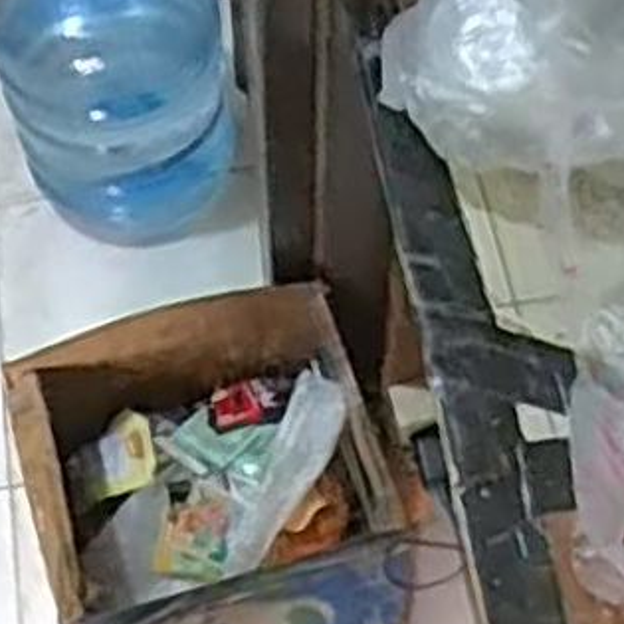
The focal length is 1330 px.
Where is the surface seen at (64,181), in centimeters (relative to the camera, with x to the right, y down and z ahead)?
(-29.0, -15.3, 157.1)

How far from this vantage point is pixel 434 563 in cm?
120.2

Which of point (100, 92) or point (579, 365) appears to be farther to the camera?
point (100, 92)

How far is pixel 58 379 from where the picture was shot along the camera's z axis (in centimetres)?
136.4

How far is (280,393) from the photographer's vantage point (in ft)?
4.435

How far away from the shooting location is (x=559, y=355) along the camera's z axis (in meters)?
0.764

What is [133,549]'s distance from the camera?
4.257ft

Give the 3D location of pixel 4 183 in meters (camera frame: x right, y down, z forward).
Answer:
(-0.391, -0.163, 1.708)

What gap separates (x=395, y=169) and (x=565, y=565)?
273 millimetres

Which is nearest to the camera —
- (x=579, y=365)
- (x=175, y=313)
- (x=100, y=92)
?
(x=579, y=365)

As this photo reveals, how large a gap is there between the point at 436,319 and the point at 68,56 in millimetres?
792

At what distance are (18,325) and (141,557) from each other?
1.471 feet

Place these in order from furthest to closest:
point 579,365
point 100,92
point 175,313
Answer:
point 100,92 → point 175,313 → point 579,365

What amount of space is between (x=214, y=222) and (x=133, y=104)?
202 mm

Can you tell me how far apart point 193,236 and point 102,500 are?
16.56 inches

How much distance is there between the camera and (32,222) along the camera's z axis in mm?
1693

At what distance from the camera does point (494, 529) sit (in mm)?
724

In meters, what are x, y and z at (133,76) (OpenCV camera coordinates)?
(-0.205, -0.270, 1.545)

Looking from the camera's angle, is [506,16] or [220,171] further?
[220,171]

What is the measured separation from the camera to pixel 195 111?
5.097 ft

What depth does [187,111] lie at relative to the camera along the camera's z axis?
1542mm

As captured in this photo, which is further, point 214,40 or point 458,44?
point 214,40

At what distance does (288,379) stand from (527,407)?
2.029ft
